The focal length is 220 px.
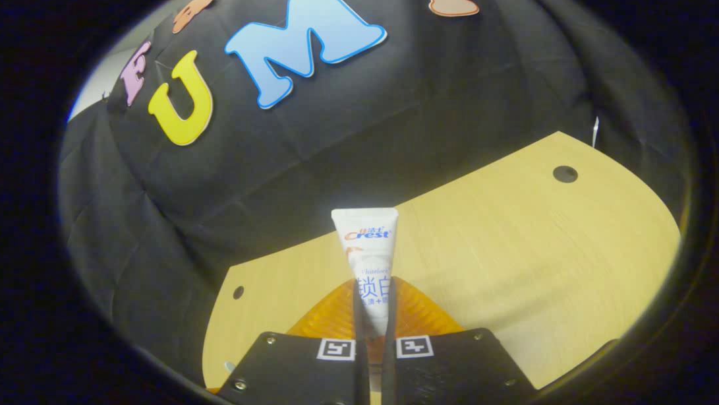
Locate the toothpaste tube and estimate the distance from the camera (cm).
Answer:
[367, 252], 14.3 cm

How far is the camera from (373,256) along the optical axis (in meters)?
0.142

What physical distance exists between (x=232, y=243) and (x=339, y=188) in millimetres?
497

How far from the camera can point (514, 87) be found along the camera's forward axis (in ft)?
1.089

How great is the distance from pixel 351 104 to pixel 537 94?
490 millimetres

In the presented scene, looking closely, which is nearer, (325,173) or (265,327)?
(265,327)

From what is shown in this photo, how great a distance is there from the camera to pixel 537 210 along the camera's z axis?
9.78 inches

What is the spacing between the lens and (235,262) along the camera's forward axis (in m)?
0.723

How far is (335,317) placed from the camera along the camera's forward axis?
9.8 cm

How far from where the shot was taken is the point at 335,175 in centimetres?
49.6

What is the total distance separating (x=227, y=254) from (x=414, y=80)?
88.7 cm

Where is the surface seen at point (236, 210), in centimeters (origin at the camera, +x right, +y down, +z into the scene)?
(-38.4, 3.0, 58.1)

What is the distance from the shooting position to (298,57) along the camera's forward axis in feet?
1.086

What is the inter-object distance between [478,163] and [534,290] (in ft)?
1.257

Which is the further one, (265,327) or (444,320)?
(265,327)

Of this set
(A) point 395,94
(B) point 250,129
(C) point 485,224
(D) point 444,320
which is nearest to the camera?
(D) point 444,320

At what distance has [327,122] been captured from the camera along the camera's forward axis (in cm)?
42.0

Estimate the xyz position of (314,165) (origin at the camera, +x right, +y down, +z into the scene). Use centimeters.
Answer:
(-10.7, -9.7, 48.4)
